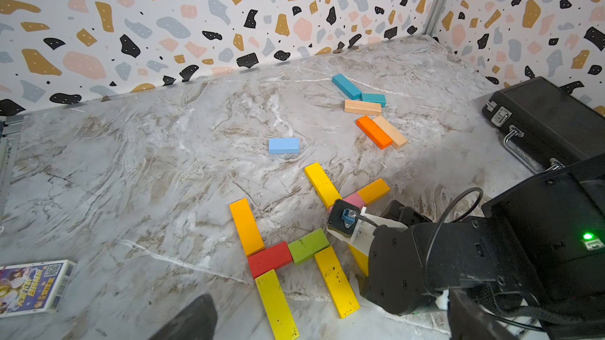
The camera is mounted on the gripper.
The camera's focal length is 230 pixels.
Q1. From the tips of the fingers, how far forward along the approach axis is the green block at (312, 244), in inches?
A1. Roughly 8.5 in.

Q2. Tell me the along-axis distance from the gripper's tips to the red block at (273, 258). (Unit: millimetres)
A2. Roughly 194 mm.

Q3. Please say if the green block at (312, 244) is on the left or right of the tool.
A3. Left.

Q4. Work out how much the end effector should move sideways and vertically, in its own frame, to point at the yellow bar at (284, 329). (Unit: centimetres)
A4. Left by 5.9 cm, down by 21.7 cm.

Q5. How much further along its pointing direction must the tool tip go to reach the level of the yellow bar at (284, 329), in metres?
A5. Roughly 0.121 m.

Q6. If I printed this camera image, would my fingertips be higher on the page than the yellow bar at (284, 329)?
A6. Yes.

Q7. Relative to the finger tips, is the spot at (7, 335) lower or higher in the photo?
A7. Lower.

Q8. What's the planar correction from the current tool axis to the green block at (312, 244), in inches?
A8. Left by 1.1 in, down by 6.7 in.

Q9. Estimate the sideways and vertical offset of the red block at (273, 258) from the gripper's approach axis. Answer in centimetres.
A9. Left by 8.5 cm, down by 17.5 cm.

